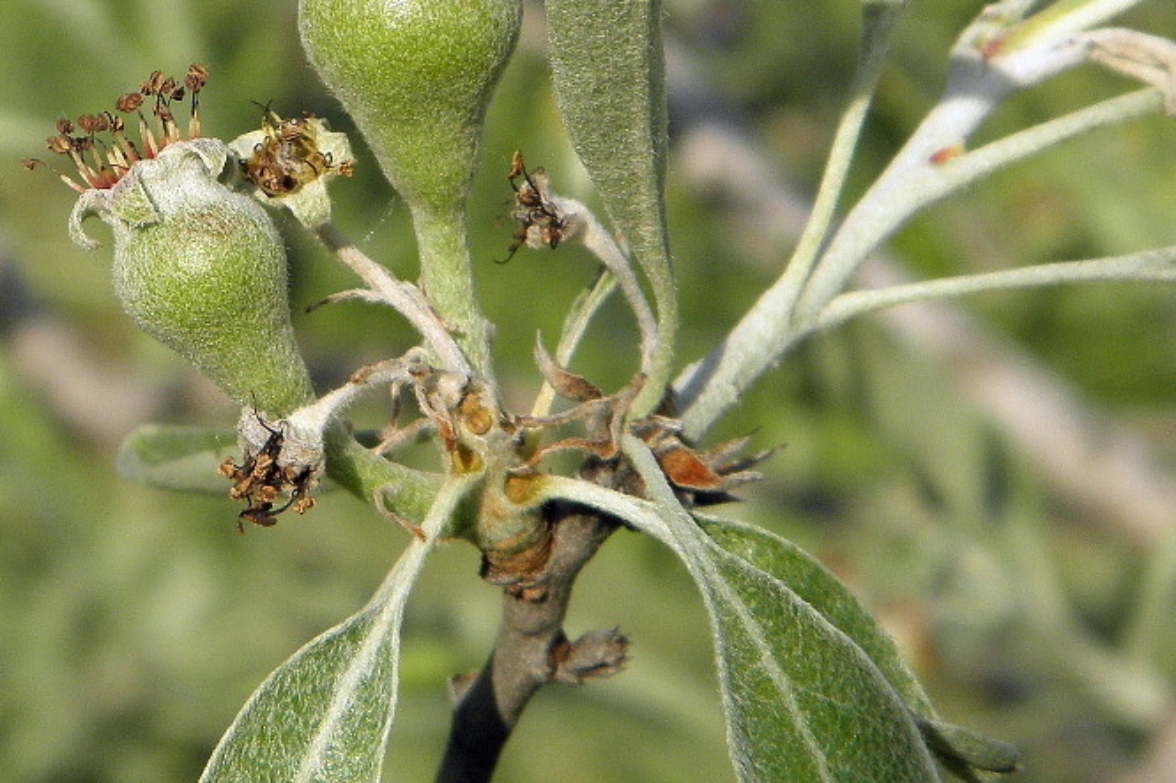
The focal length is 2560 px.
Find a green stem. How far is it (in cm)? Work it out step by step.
Pixel: (453, 280)
Edge pixels: (430, 205), (488, 382)
Apparent span = √((488 − 430)² + (382 − 205)²) = 186 px
Actual span ≈ 1.3 cm
Distance = focal length × actual span / apparent span = 2560 × 1.3 / 186 = 17.9 cm
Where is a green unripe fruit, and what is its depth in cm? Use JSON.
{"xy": [412, 38], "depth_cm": 16.4}
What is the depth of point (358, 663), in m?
0.165
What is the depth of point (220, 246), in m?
0.164
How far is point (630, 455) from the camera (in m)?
0.168
